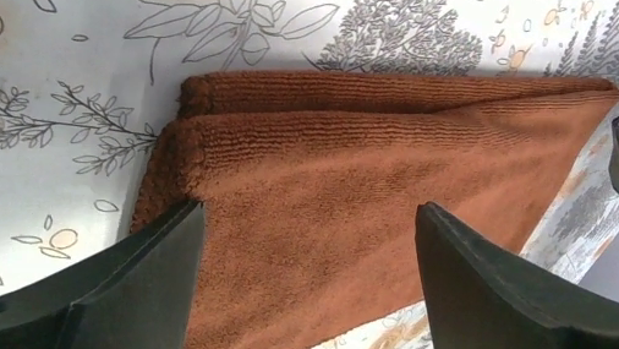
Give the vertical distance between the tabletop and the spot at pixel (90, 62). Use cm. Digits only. 0.0
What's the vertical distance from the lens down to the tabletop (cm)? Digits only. 11.2
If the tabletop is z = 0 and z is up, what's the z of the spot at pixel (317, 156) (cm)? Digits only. 1.5
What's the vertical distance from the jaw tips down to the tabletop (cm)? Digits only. 3.3
